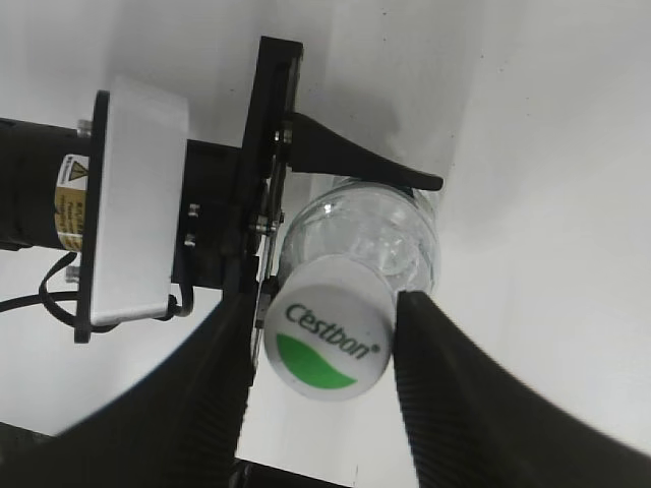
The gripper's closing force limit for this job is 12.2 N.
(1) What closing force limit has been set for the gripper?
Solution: 12.2 N
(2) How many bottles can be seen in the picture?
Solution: Just one
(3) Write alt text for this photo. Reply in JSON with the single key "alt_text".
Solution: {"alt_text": "A wrist camera view of a clear bottle with a branded cap on a pale surface, with a black robot gripper beside it."}
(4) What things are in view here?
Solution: A clear plastic bottle with a white and green cap, a black robot arm and gripper, and a pale surface are in view.
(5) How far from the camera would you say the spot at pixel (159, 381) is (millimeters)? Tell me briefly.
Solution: Looks like 81 millimeters.
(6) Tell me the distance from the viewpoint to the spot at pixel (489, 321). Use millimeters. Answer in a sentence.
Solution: The camera is 295 millimeters from the spot at pixel (489, 321).
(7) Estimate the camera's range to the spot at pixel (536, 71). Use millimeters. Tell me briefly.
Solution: Depth: 255 millimeters.
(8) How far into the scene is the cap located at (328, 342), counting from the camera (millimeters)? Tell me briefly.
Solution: Around 112 millimeters.
